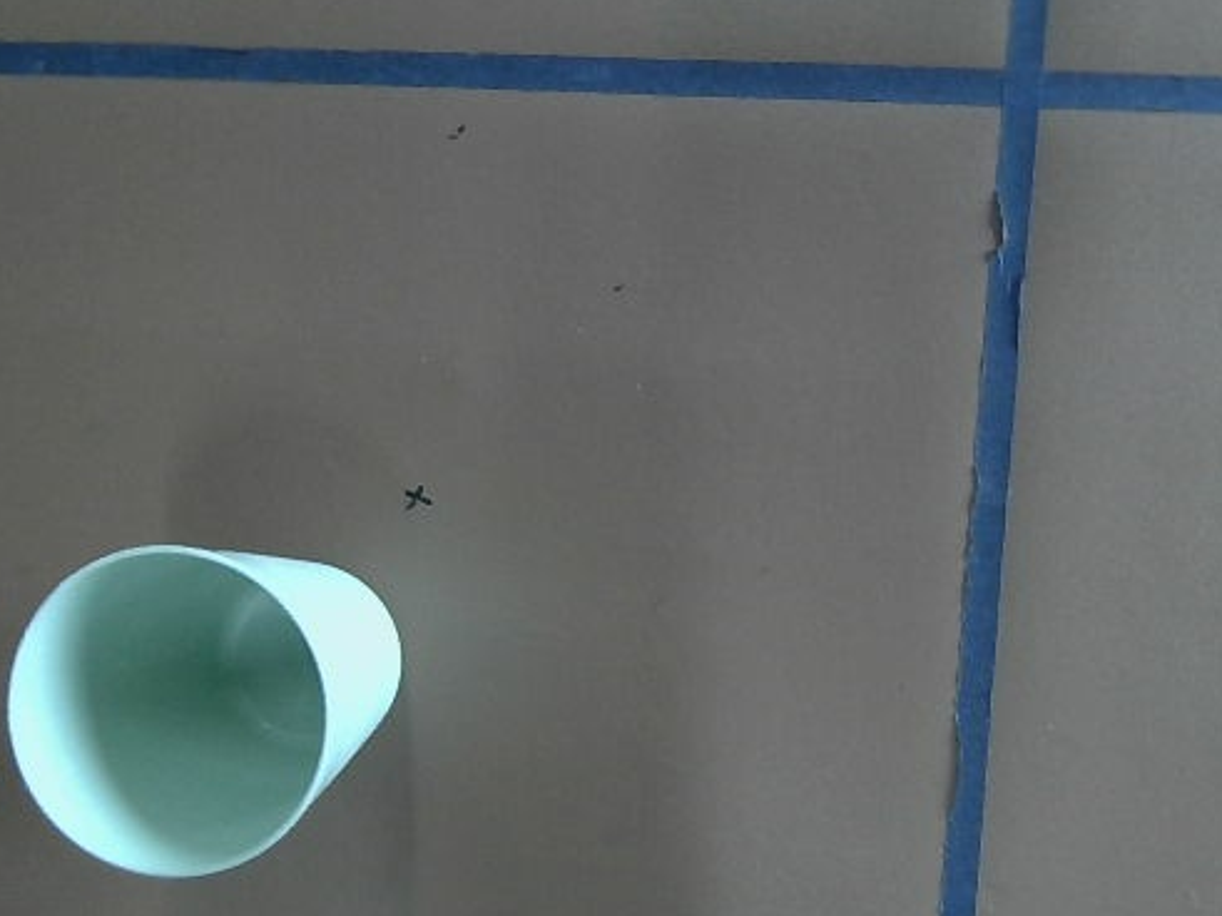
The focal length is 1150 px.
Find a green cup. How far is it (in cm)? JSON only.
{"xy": [192, 690], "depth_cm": 32.7}
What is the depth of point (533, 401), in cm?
33.3
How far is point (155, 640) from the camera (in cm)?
31.1
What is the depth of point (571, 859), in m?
0.339
